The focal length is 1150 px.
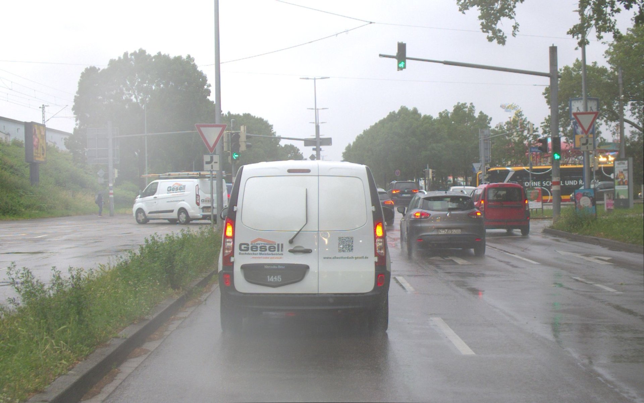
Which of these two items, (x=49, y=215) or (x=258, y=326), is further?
(x=49, y=215)

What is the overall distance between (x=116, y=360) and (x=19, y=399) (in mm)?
2093

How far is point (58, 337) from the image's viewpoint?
377 inches

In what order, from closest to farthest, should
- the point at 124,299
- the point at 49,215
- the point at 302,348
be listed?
the point at 302,348 < the point at 124,299 < the point at 49,215

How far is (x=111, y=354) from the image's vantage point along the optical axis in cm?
963

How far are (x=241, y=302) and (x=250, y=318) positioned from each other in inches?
9.2

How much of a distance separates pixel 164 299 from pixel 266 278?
2.79 m

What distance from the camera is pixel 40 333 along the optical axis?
31.0ft

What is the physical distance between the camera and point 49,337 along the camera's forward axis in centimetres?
948

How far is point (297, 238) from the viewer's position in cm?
1104

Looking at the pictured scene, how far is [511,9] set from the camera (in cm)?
3035

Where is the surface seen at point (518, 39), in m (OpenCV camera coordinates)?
(5.33, -4.22, 30.92)

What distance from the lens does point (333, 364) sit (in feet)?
35.9

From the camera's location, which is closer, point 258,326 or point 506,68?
point 258,326

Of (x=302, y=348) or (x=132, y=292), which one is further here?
(x=132, y=292)

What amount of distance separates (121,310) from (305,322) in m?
2.23

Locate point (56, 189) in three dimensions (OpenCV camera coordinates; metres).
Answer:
(-17.86, -0.52, 77.99)

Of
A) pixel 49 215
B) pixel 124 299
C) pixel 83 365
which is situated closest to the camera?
pixel 83 365

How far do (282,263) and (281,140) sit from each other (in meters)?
1.17

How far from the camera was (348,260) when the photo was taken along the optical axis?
11094mm

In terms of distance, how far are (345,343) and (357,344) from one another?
126 mm

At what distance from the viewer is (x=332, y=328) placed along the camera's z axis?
11060 millimetres

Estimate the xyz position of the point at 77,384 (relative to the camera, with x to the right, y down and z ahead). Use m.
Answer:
(-1.70, 1.30, 8.09)
